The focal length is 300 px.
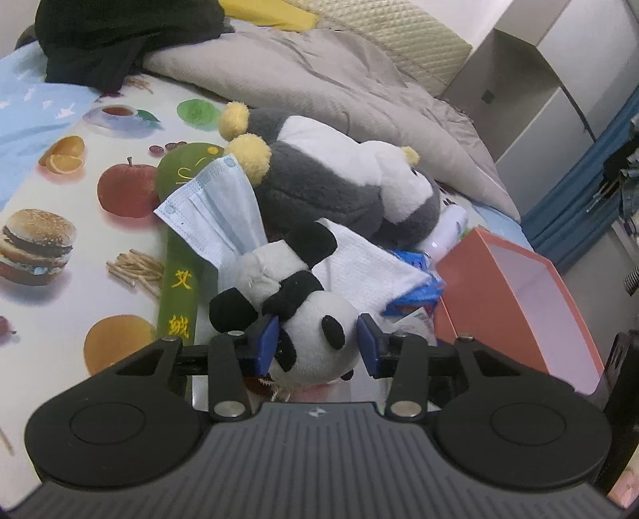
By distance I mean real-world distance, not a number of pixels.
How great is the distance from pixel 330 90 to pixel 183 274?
1.617ft

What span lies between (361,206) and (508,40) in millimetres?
2096

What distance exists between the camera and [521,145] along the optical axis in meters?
1.58

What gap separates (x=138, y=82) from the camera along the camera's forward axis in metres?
0.40

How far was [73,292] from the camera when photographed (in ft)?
0.60

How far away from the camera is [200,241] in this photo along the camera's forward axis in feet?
0.74

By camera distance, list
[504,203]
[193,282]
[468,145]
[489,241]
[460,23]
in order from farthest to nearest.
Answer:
[460,23] > [468,145] > [504,203] > [489,241] > [193,282]

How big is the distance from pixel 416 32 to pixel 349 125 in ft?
4.99

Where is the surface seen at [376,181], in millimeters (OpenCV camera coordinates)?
(68, -83, 347)

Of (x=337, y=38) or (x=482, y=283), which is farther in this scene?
(x=337, y=38)

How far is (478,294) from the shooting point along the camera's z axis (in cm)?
31.0

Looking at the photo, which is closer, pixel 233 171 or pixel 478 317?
pixel 233 171

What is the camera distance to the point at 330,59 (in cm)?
77.0

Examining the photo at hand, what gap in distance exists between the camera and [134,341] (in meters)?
0.19

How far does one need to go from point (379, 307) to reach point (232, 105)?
0.911 ft

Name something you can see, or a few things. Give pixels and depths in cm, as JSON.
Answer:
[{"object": "panda plush", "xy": [308, 319], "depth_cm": 15.1}]

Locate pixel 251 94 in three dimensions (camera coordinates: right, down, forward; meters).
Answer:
(-0.119, -0.275, 0.467)

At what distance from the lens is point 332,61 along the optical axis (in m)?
0.76
